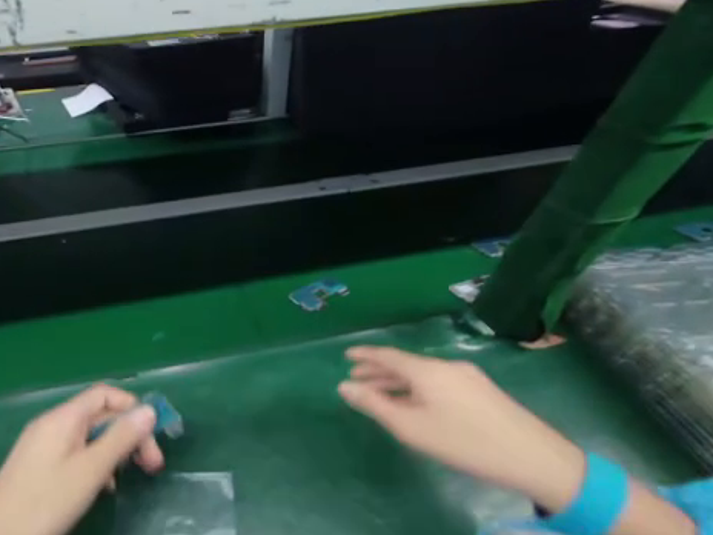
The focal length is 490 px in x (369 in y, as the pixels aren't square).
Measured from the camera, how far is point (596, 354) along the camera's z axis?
60.0cm

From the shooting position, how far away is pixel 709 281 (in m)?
0.62

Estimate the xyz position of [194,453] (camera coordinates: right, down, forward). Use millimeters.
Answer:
(-139, 208, 424)

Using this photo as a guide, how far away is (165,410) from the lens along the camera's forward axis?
1.093 ft

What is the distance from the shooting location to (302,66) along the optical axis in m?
0.86

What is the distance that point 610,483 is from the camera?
0.34 metres

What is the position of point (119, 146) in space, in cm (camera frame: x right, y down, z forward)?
(-45.7, -31.2, 85.0)

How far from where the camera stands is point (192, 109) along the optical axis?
2.796 feet

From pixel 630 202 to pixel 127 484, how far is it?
1.556 feet

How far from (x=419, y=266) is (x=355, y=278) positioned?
86 millimetres

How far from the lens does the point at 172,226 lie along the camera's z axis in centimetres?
96.9

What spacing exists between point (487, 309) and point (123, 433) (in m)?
0.39

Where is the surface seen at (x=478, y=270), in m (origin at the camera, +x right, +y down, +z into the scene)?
(0.134, -0.001, 0.680)

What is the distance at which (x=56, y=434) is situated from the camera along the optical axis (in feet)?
0.92

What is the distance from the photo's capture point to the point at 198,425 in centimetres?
45.1
